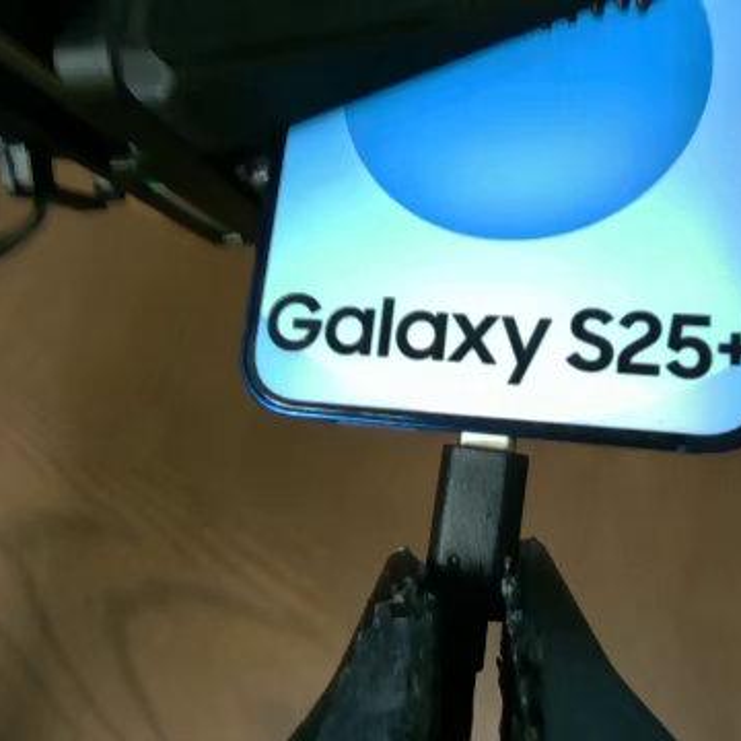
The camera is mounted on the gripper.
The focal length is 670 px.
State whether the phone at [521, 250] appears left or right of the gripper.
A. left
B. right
B
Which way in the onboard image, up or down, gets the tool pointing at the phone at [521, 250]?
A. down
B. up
B
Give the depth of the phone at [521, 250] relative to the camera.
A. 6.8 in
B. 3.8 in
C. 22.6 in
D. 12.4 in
B
